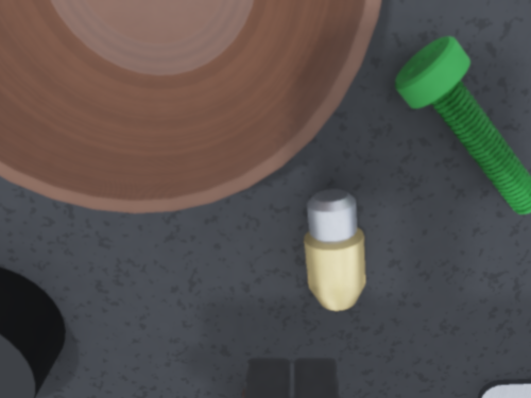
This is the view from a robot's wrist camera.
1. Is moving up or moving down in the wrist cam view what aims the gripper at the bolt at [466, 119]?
Up
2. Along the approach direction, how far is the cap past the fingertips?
0.042 m
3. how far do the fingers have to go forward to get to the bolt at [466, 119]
0.065 m
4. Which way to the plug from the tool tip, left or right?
Right
